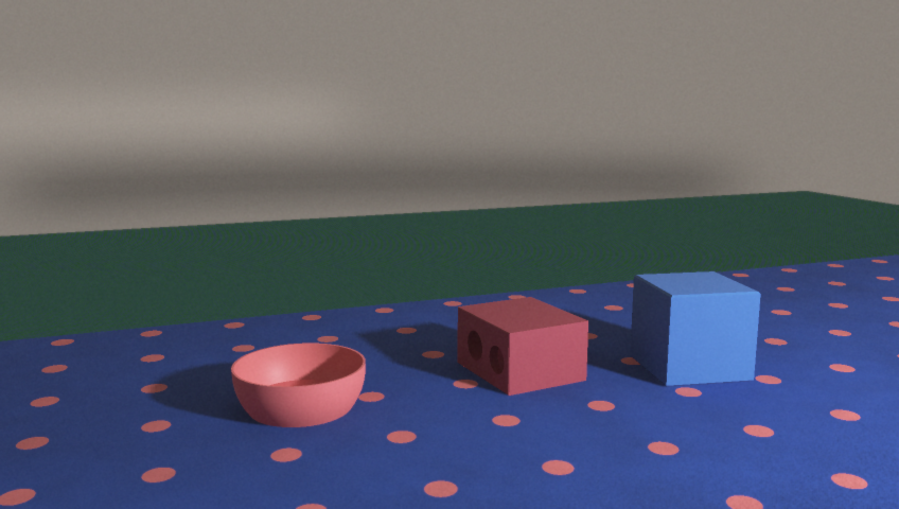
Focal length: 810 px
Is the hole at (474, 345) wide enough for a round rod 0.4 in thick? Yep.
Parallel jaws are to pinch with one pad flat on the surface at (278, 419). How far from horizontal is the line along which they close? About 29 deg.
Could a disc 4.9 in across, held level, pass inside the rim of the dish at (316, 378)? Nope.
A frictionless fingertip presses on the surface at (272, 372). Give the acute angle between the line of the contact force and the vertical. About 71 deg.
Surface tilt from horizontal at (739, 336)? About 90 deg.
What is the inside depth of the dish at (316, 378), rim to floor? About 0.8 in.
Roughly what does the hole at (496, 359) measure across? About 0.7 in.
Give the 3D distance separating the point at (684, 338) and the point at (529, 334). About 3.6 in.
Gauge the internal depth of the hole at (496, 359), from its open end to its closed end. About 0.2 in.
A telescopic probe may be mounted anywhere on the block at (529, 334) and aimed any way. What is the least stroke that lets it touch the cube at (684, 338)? About 1.7 in.
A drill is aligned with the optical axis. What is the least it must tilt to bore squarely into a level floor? About 78 deg.
